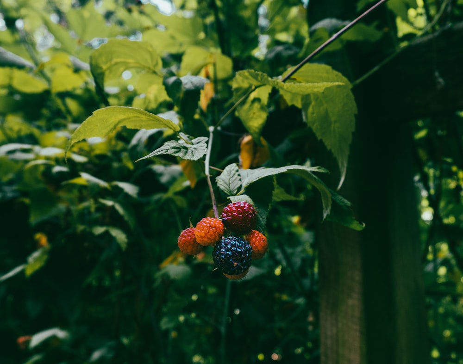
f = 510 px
Question: Say the depth of the dark purple blackberry at pixel x=232, y=255. Round it. Tell me briefly.
Answer: The camera sees the dark purple blackberry at pixel x=232, y=255 at a depth of 16cm.

Question: Does the berry cluster at pixel x=228, y=239 measure wider than 6cm across?
Answer: no

Question: How wide is the orange unripe raspberry at pixel x=209, y=231, so I know how far to open the claw? Round it. Tell me briefly.
Answer: The orange unripe raspberry at pixel x=209, y=231 measures 1cm across.

